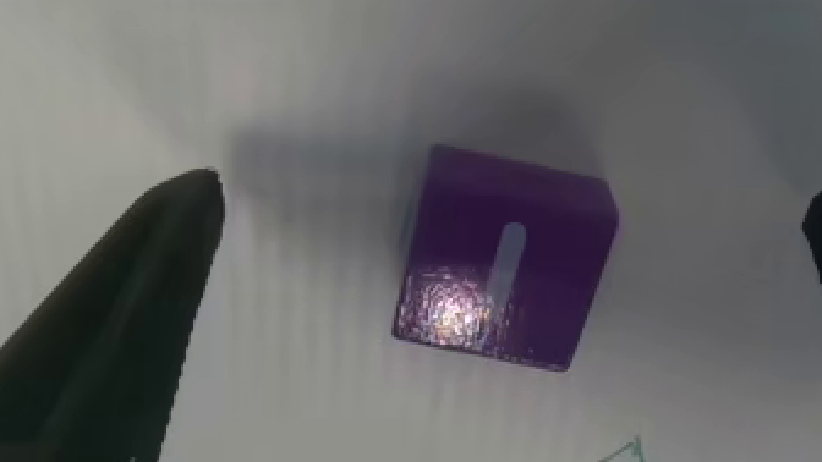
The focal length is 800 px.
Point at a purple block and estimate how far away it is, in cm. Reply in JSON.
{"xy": [514, 221], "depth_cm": 11.7}
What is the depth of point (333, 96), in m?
0.126
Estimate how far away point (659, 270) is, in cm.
13.8
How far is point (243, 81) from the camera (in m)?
0.126
